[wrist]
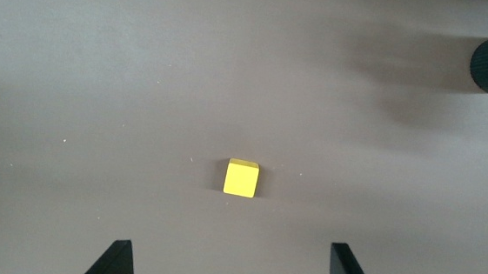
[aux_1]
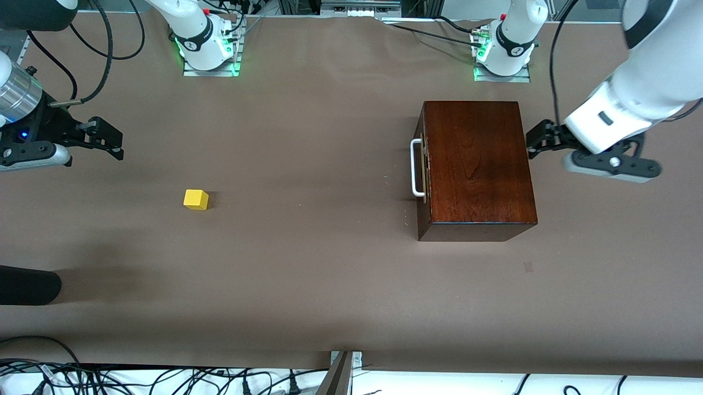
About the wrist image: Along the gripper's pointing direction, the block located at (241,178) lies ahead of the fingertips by 370 millimeters.
